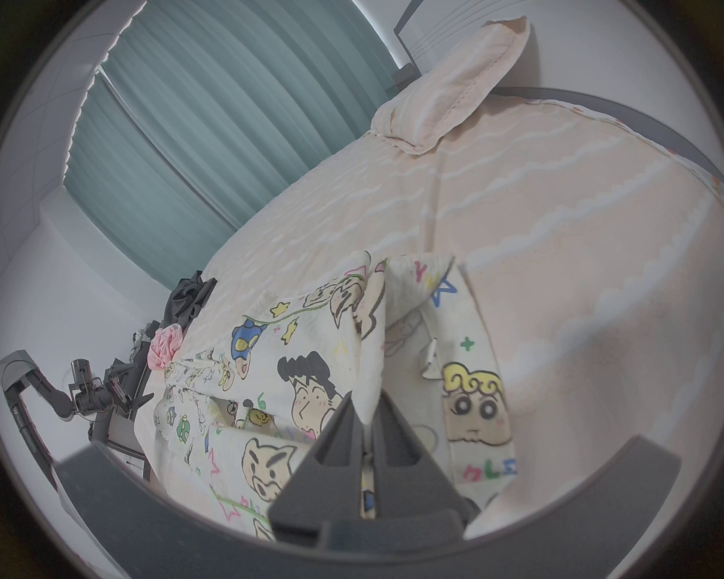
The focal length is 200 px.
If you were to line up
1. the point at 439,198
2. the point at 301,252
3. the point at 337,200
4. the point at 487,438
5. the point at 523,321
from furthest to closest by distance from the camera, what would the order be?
the point at 337,200 > the point at 301,252 > the point at 439,198 > the point at 523,321 > the point at 487,438

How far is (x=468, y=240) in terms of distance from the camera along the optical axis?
0.477ft

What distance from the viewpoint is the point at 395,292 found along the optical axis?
4.15 inches

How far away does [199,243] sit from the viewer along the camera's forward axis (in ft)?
5.115

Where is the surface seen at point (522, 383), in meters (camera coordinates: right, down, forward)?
(0.081, 0.047, 0.076)

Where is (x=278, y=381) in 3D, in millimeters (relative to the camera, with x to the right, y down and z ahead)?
(-56, 61, 118)

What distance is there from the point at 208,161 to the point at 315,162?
0.872 meters

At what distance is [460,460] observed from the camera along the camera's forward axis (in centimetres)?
6.5

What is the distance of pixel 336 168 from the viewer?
1.976ft

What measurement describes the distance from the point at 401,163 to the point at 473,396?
367mm

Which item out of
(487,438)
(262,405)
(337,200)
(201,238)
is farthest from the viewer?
(201,238)

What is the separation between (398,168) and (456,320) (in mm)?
302

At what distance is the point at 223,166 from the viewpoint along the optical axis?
115.4 cm

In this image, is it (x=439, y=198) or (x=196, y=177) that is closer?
(x=439, y=198)

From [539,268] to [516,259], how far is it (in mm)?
17

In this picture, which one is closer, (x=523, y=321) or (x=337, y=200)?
(x=523, y=321)

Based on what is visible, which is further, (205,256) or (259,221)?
(205,256)

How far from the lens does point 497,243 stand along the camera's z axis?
0.424 ft

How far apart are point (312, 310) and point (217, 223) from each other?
1.938 m

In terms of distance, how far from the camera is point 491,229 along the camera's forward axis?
0.138m

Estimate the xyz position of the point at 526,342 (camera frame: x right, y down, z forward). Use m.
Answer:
(0.090, 0.029, 0.085)

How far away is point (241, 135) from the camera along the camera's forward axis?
1.030 m

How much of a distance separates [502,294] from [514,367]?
0.151 ft
